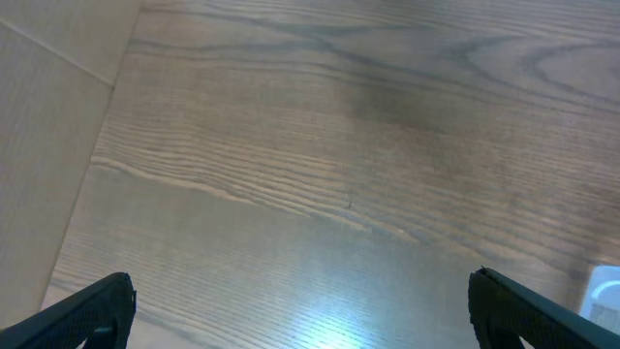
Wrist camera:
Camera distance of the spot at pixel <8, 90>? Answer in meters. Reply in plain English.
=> Seen from the camera, the spot at pixel <8, 90> lies at a depth of 0.384 m.
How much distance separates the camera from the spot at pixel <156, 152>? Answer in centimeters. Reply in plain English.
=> The camera sees the spot at pixel <156, 152> at a depth of 48.2 cm.
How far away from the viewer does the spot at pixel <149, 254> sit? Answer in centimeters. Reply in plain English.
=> Relative to the camera, the spot at pixel <149, 254> sits at a depth of 45.3 cm.
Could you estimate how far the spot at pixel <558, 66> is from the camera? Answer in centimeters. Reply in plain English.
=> Looking through the camera, the spot at pixel <558, 66> is about 39.0 cm away.
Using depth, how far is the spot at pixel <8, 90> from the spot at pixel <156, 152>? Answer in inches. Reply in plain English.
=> Straight-line distance, the spot at pixel <8, 90> to the spot at pixel <156, 152>: 7.1 in.
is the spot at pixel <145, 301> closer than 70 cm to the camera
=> Yes.
